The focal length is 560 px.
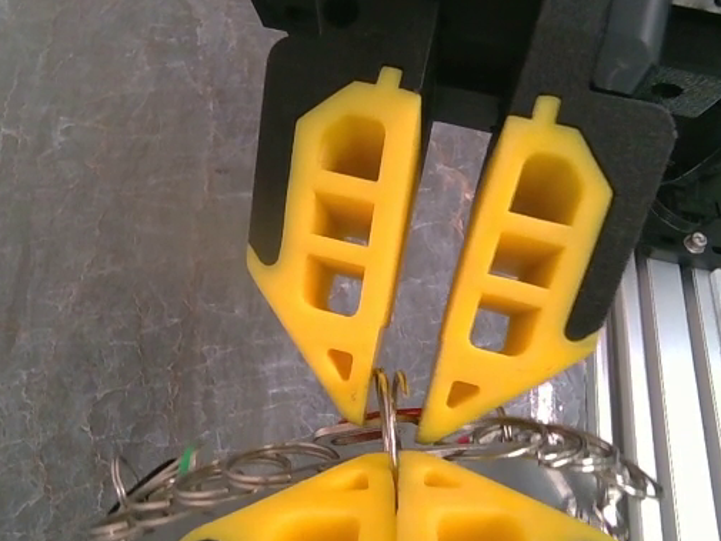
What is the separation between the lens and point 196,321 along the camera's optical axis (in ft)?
0.965

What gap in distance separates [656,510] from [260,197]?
0.870 ft

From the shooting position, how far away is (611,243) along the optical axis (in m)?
0.089

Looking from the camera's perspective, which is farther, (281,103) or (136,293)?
(136,293)

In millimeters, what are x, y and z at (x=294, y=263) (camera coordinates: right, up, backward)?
(-11, 1, -99)

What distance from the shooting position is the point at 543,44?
0.085m

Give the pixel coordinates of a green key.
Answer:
(184, 458)

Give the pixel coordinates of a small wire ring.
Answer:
[390, 397]

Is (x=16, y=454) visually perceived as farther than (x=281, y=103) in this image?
Yes

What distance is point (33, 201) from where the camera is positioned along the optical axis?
0.323 metres

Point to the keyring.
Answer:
(267, 468)

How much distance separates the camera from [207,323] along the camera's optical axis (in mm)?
294

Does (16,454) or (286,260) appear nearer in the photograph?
(286,260)

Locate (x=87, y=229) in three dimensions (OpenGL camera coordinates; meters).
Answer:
(-0.151, 0.023, -0.318)

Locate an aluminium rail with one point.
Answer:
[710, 357]

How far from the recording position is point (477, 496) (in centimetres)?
7.4

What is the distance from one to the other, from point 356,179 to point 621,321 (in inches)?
10.91

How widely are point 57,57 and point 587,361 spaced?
391mm

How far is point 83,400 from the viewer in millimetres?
267

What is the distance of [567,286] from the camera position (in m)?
0.092

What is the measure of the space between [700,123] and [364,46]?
332 mm
